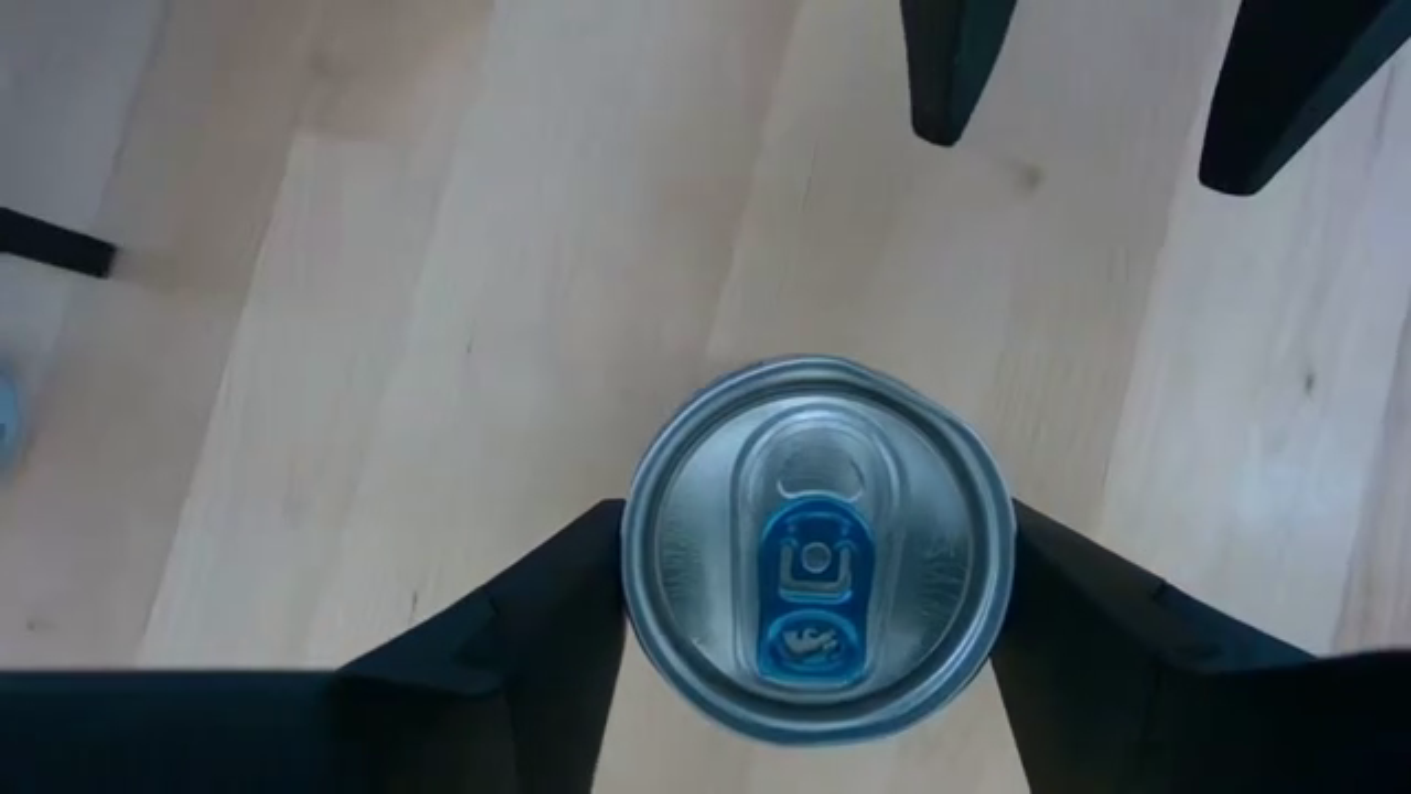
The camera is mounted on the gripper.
Which should a helper touch first if told to work through the objects from right to left in this photo, the black metal bar at pixel 36,241 or the can at pixel 821,514?
=> The can
Suppose the robot spins its wrist half a turn around the camera's viewing axis. Would the black metal bar at pixel 36,241 then appear left or right of the can at pixel 821,514?
=> Right
In top-left-origin pixel coordinates, is the y of the black metal bar at pixel 36,241 minus the y of the can at pixel 821,514 negative or positive?
=> Negative
Would a stick that only spans the distance from the camera to the can at pixel 821,514 be long enough to touch the black metal bar at pixel 36,241 from the camera?
=> No
If rows were numbered upward starting from the bottom edge, which of the black metal bar at pixel 36,241 or the can at pixel 821,514 would be in a lower-numbered row?
=> The can
